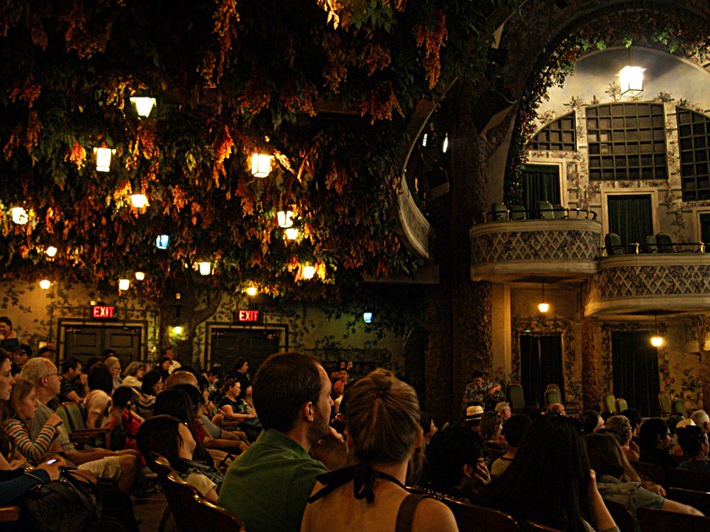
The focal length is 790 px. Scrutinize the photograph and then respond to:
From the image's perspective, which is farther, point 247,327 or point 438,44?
point 247,327

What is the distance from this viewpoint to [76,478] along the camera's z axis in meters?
3.45

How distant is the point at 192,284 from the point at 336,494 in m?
17.6

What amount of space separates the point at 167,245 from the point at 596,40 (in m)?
11.1

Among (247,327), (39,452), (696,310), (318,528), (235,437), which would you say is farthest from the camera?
(247,327)

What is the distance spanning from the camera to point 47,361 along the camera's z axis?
18.7 feet

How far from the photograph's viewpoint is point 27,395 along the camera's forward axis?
15.0ft

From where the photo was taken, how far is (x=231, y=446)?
7.11m

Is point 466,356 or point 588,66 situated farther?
point 588,66

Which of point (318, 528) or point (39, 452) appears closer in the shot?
point (318, 528)

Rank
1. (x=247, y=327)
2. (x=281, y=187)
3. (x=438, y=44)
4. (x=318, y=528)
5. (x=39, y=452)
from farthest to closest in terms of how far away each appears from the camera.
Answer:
(x=247, y=327), (x=281, y=187), (x=438, y=44), (x=39, y=452), (x=318, y=528)

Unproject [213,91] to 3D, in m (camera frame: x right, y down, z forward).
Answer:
(-1.46, -1.80, 8.20)

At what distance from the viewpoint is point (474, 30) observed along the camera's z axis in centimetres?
672

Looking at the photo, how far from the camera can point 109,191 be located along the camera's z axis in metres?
10.7

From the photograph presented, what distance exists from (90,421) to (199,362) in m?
13.0

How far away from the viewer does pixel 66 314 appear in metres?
19.8

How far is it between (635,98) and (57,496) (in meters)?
21.4

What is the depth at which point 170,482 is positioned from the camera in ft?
8.91

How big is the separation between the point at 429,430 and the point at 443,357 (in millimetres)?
10905

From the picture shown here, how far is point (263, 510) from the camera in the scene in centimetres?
261

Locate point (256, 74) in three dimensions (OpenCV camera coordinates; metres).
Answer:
(-0.86, -1.67, 6.94)

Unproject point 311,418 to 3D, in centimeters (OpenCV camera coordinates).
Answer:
(-15, 52, 271)

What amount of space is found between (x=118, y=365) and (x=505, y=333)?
9.46 meters
